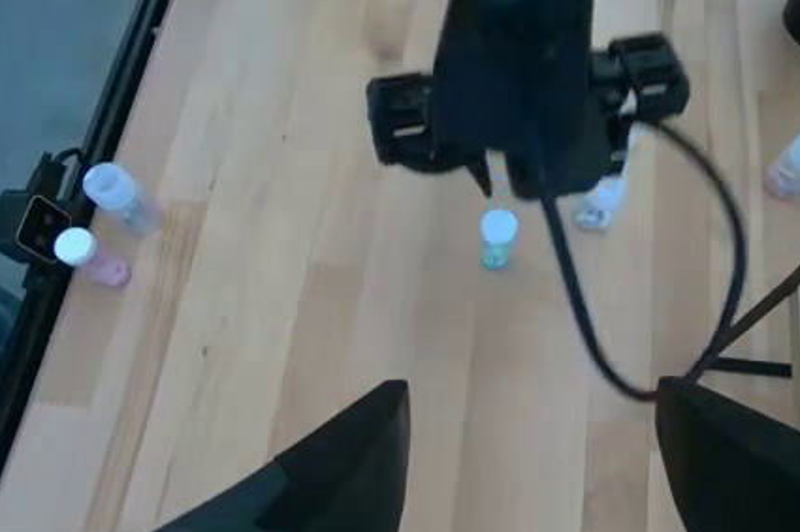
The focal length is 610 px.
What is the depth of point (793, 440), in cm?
8.2
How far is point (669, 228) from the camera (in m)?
0.518
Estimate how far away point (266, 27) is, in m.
0.578
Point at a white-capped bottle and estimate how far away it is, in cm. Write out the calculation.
Pixel: (112, 187)
Opposite edges: (91, 167), (154, 230)
Size in the image = sqrt((154 - 91)^2 + (230 - 167)^2) = 89 px
True size ≈ 6.6 cm
Distance from the camera = focal length * true size / size in the image = 610 * 6.6 / 89 = 45.2 cm
